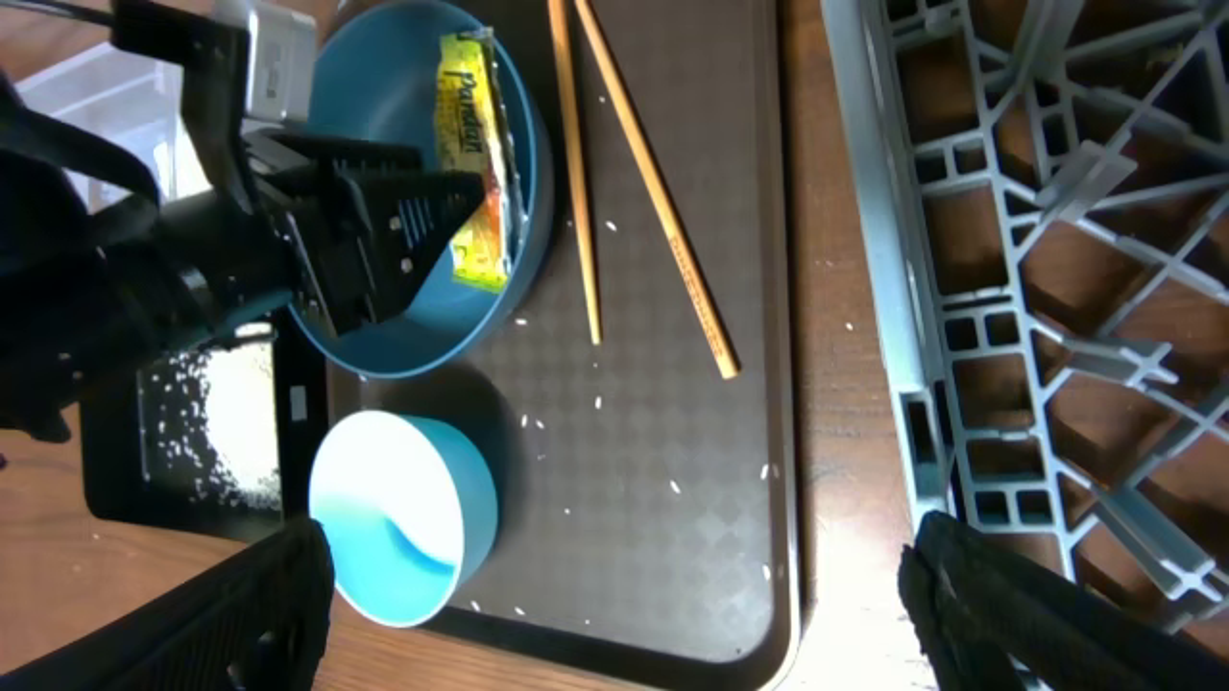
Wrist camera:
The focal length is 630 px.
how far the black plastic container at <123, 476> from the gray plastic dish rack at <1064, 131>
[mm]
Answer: approximately 694 millimeters
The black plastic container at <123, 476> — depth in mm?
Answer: approximately 538 millimeters
